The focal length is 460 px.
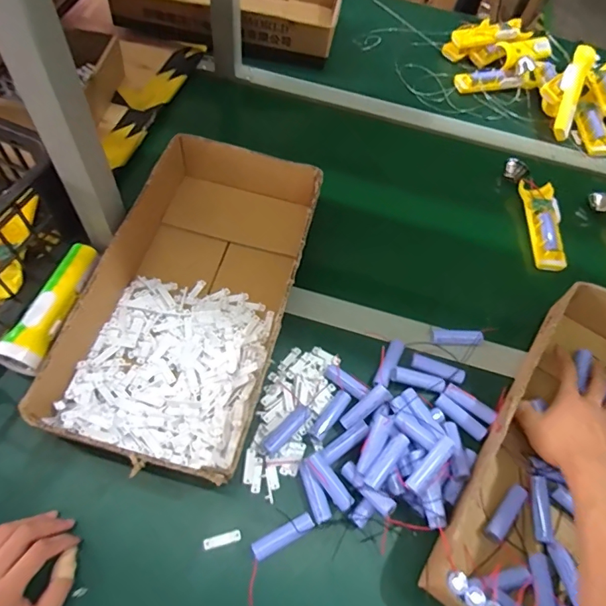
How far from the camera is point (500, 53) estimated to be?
936 millimetres

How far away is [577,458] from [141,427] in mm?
450

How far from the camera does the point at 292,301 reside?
61.2 cm

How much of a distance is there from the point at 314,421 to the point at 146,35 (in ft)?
2.598

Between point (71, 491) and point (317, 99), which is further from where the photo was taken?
point (317, 99)

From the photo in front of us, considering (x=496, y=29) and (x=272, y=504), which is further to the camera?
(x=496, y=29)

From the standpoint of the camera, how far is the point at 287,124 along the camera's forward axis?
1.014 meters

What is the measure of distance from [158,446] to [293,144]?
75.2 cm

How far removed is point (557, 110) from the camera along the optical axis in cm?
84.2

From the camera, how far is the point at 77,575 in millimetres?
451

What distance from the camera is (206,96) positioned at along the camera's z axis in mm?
877

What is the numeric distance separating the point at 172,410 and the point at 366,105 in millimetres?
672

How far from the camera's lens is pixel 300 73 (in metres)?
0.903

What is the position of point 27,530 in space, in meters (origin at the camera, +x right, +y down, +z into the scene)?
(-0.257, 0.212, 0.428)

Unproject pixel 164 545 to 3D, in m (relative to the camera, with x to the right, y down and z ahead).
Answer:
(-0.143, 0.252, 0.476)

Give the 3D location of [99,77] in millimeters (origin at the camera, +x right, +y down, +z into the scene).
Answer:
(-315, -350, 712)

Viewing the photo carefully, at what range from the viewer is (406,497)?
49.5 centimetres

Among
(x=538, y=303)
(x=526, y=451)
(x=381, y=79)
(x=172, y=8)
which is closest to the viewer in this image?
(x=526, y=451)

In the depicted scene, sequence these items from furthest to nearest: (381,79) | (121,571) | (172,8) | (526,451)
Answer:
(381,79), (172,8), (526,451), (121,571)

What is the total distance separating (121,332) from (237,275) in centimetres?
17.1

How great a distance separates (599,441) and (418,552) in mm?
217

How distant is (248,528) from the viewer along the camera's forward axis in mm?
482
